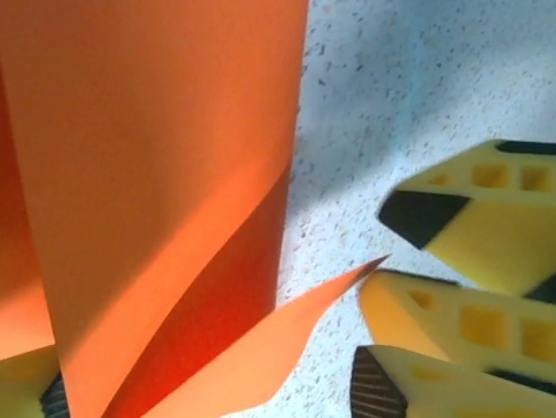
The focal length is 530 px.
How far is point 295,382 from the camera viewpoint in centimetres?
23.2

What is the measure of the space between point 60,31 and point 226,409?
0.148 meters

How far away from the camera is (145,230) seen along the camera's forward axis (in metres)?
0.116

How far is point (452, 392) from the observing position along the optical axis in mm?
76

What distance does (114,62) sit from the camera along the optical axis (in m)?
0.093

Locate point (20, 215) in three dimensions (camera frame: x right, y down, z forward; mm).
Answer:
(-47, 1, 93)

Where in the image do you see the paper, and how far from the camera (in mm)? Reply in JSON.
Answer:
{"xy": [148, 98], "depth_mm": 103}

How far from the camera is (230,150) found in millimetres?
133

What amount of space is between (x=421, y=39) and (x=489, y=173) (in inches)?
2.53

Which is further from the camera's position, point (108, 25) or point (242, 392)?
point (242, 392)

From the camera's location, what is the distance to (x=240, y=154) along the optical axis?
0.137 meters

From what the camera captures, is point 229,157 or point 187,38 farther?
point 229,157

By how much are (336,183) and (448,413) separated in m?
0.125

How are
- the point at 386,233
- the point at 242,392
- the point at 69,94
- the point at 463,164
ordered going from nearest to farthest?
1. the point at 69,94
2. the point at 463,164
3. the point at 242,392
4. the point at 386,233

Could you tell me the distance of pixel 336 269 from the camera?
220 millimetres

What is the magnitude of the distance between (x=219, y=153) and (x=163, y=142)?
0.022 meters

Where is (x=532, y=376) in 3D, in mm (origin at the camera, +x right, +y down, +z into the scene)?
(54, 36, 121)

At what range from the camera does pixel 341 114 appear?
0.578ft
